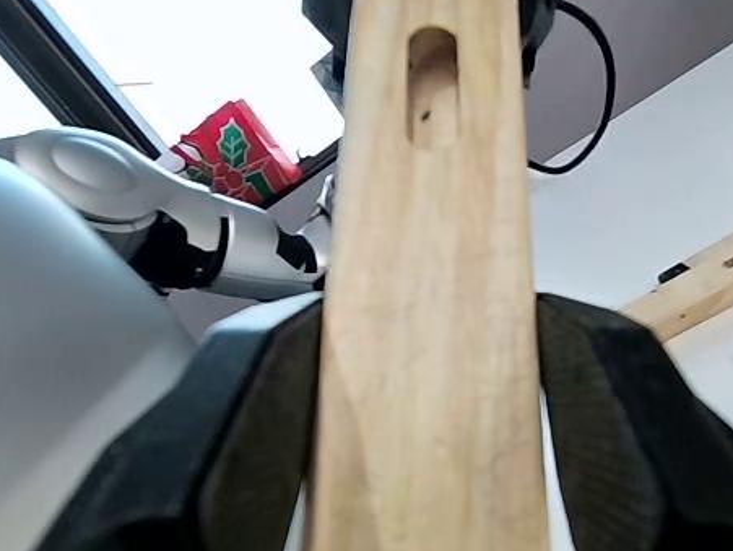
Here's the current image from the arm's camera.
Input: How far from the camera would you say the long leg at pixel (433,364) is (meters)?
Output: 0.089 meters
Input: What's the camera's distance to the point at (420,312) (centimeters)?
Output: 9.3 centimeters
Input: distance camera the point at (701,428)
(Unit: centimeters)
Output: 5.6 centimeters
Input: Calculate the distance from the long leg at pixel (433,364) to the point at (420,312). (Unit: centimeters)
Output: 1.0 centimeters
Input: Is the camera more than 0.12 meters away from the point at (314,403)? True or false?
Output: false
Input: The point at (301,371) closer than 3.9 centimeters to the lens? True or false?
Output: false
